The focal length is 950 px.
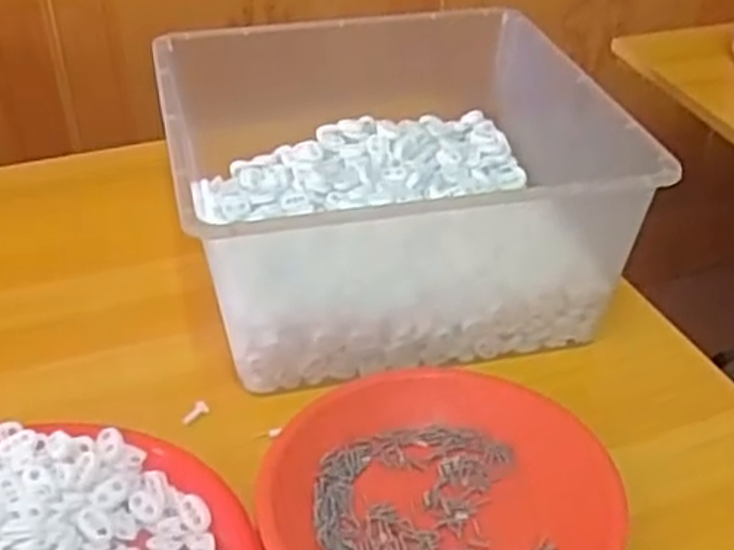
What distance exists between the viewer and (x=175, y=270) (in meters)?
0.693

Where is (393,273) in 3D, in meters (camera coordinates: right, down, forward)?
(0.018, -0.001, 0.631)

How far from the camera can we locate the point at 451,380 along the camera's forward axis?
581 mm

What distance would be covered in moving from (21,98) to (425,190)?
49.7 centimetres

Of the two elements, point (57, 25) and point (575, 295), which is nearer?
point (575, 295)

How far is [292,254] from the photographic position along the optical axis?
25.37 inches

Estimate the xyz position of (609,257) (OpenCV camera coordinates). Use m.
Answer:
(0.158, -0.011, 0.615)

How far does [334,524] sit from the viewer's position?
51.7 cm

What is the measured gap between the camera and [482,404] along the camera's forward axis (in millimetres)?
576

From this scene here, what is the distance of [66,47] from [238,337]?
1.744 feet

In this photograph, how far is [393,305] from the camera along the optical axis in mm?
605

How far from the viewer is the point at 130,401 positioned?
2.021ft

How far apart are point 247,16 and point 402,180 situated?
15.38 inches

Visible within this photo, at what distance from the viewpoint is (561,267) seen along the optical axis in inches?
24.57

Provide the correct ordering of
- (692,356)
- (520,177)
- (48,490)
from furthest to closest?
(520,177) > (692,356) > (48,490)

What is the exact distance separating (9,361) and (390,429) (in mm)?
267

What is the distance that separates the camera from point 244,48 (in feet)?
2.403

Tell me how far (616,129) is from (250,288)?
263 mm

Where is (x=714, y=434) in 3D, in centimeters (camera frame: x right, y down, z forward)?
(21.7, 9.9, 58.6)

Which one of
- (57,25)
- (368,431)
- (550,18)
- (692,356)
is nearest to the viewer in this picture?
(368,431)

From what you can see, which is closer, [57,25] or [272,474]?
[272,474]

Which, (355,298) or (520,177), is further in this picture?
(520,177)
